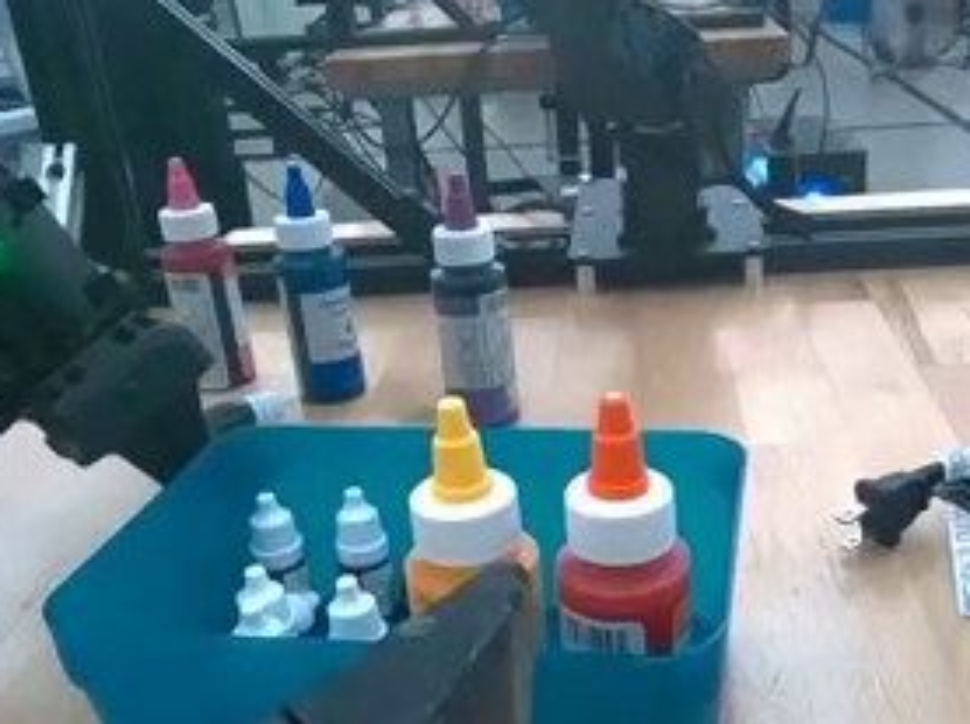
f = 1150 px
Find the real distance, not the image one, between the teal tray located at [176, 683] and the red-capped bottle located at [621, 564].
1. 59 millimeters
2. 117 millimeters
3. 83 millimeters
2. 117 millimeters
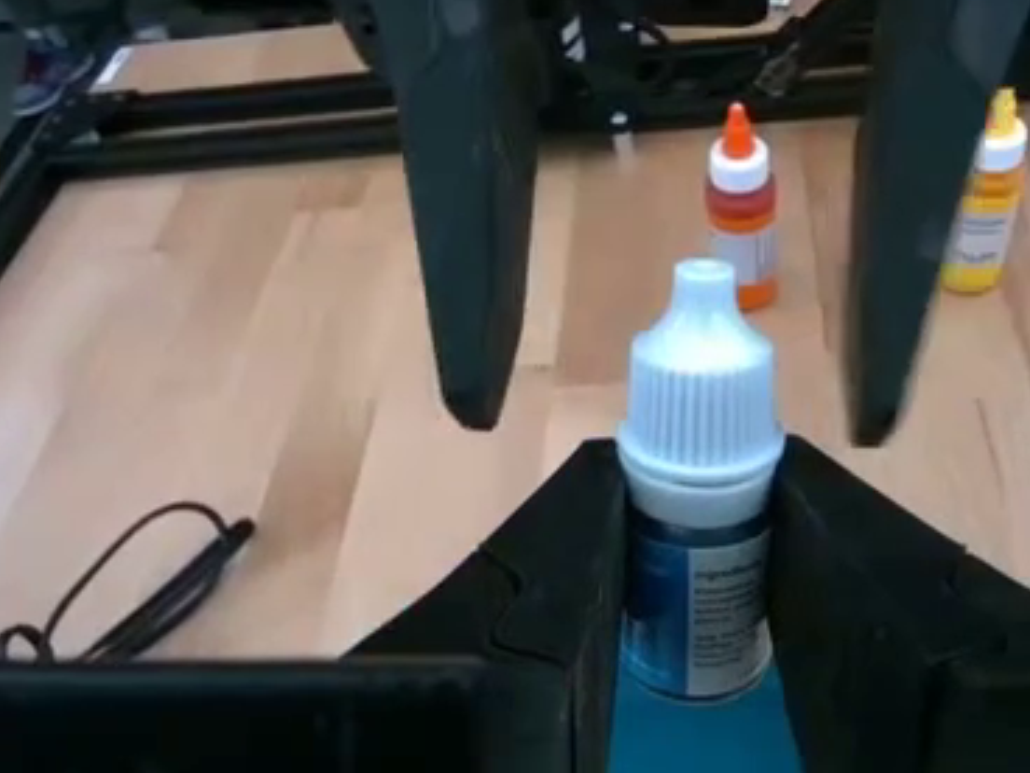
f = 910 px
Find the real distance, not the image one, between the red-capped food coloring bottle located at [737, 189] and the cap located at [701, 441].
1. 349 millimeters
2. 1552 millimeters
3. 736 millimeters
1. 349 millimeters
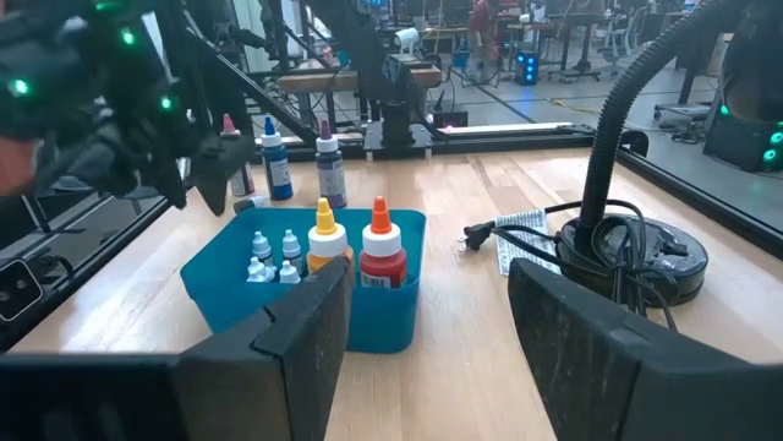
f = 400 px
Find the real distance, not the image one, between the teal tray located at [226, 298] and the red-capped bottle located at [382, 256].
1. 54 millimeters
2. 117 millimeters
2. 117 millimeters
